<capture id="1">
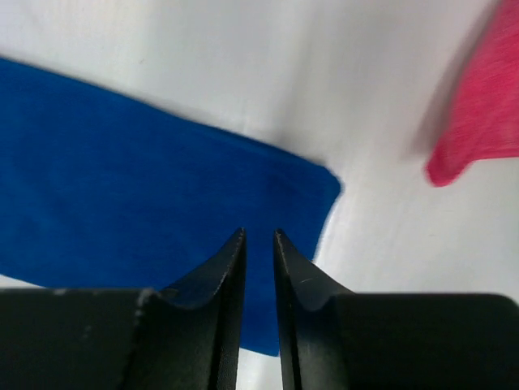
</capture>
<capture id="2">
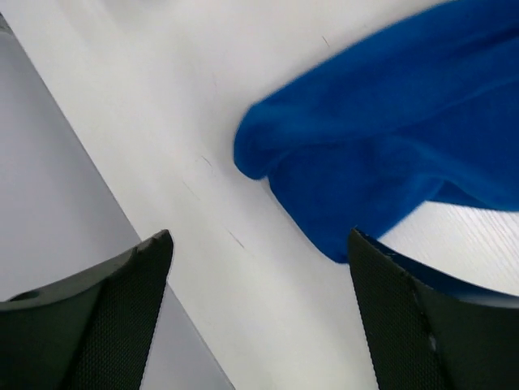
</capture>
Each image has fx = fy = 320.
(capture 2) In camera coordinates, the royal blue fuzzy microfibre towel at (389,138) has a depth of 26.1 cm.
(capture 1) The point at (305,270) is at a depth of 9.6 cm.
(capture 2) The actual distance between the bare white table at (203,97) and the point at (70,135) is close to 20.7 cm.
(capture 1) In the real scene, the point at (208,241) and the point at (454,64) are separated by 18.5 cm, point to point.
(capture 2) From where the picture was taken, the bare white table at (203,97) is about 31.9 cm away.
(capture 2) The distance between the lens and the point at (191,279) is 38.5 cm.
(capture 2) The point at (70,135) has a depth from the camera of 40.4 cm.
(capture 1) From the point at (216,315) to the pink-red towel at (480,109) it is 16.5 cm.
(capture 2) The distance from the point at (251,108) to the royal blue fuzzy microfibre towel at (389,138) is 12.7 cm.
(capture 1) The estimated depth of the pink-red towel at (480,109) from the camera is 15.8 cm.
